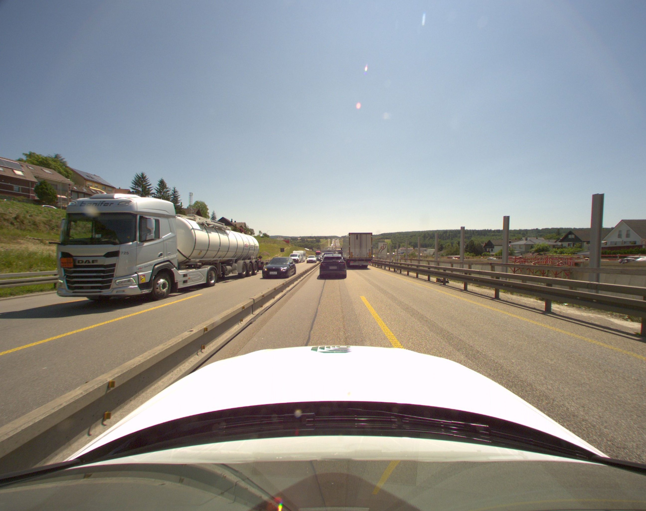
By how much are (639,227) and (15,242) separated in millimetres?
126513

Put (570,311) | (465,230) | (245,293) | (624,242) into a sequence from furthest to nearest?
(624,242), (465,230), (245,293), (570,311)

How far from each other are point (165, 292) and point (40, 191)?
211 ft

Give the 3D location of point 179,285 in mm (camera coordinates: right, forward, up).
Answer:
(-5851, 9580, -1239)

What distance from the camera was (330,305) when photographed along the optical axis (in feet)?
24.5

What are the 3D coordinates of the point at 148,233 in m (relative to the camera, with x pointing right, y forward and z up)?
(-7.58, 10.24, 0.84)

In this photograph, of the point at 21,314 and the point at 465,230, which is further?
the point at 465,230

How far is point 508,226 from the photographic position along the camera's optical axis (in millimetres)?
14715

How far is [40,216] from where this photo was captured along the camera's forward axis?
3607 cm

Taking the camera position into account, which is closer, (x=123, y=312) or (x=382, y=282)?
(x=123, y=312)

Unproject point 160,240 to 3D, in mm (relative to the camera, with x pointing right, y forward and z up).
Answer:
(-6215, 8995, 509)

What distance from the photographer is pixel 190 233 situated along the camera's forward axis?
37.4 feet

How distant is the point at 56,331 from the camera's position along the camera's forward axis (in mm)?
5089

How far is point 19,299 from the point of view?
9.22m

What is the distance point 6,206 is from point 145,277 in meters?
46.4

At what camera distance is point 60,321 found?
5.88 meters

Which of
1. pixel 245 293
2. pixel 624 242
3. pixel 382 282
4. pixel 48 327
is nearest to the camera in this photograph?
pixel 48 327

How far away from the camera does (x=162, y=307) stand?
736cm

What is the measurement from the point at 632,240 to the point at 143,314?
107 m

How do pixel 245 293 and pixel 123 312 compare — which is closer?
pixel 123 312

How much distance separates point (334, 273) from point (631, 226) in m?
97.2

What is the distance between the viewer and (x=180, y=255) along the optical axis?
9718 millimetres

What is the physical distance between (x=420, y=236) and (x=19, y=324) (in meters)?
30.6
